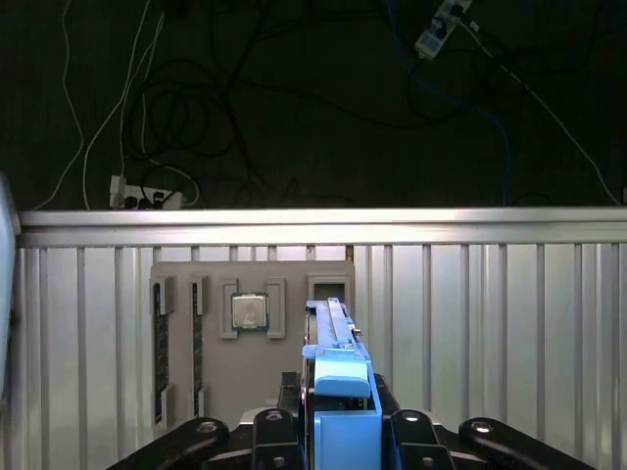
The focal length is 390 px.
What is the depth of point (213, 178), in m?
1.24
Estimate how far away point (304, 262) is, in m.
0.39
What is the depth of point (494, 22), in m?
1.24
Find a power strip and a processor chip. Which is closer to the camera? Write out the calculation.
Power strip: pixel (427, 46), depth ≈ 123.6 cm
Processor chip: pixel (249, 307), depth ≈ 37.9 cm
Depths: 37.9 < 123.6
Answer: processor chip
